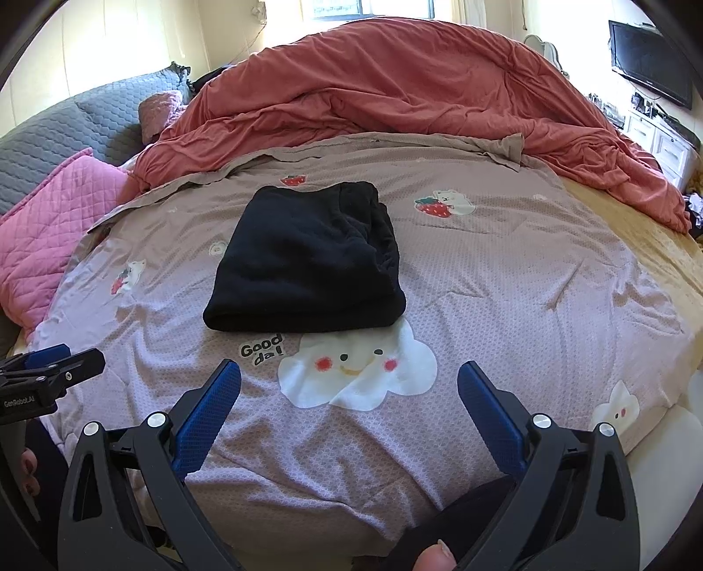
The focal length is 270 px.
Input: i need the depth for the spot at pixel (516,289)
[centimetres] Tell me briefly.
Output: The spot at pixel (516,289) appears at a camera distance of 26 cm.
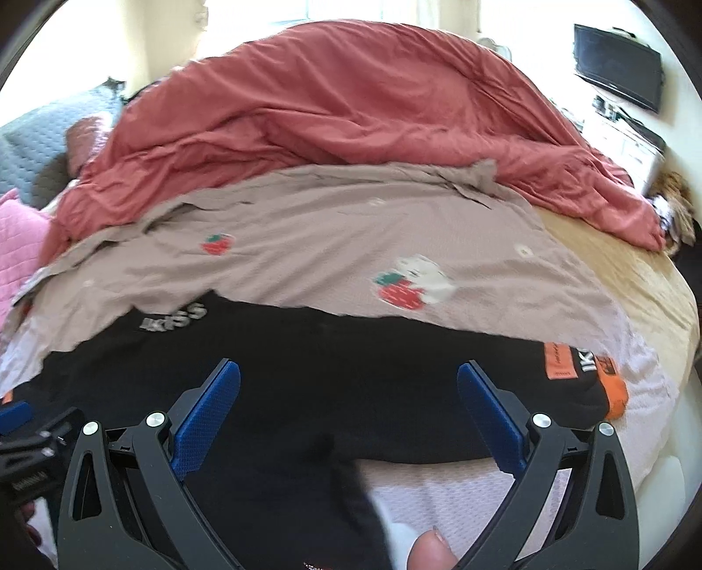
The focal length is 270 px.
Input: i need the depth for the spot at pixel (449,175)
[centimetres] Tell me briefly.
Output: The spot at pixel (449,175) appears at a camera distance of 50 cm.
